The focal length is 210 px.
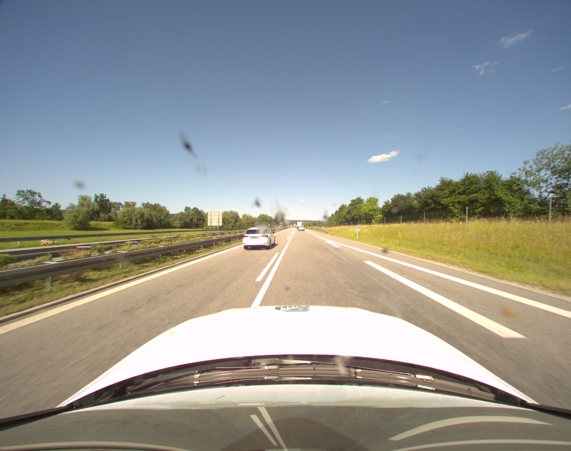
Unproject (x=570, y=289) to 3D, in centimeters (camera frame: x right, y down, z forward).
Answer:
(620, 142, 471)

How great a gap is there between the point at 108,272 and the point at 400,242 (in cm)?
1794

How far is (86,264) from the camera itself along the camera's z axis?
5622 millimetres

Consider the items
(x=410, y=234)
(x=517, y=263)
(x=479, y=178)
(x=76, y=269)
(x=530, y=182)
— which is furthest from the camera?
(x=479, y=178)

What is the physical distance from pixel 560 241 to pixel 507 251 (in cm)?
163

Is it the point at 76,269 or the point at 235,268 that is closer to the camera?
the point at 76,269

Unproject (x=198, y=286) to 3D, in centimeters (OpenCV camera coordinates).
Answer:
(-232, 157, 547)

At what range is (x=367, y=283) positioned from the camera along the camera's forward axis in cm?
552

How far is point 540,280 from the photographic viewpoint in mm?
5732

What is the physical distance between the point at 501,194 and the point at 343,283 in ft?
148

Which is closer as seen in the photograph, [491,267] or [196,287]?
[196,287]

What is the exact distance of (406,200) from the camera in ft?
204

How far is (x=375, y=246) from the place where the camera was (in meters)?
14.8

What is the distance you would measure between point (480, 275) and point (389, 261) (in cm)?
286

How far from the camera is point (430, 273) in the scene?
6.55 m

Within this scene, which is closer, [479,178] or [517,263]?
[517,263]

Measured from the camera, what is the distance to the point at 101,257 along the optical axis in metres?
5.91

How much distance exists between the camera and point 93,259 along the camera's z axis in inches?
225

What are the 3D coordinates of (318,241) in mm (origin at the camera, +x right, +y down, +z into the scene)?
(2737, 1596, 19876)

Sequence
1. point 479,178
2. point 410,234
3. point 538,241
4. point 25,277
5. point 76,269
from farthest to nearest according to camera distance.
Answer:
point 479,178, point 410,234, point 538,241, point 76,269, point 25,277

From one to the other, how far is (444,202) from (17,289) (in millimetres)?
55826

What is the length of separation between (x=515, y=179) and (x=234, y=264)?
155ft

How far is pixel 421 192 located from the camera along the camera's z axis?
56.3m
